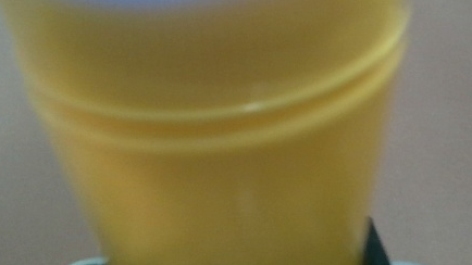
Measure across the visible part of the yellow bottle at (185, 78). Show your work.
Actual span ≈ 26.5 cm
Edges: (25, 78), (390, 78)
Apparent span = 390 - 25 = 365 px
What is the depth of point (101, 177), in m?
0.111
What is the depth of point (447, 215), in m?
0.199
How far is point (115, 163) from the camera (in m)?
0.113
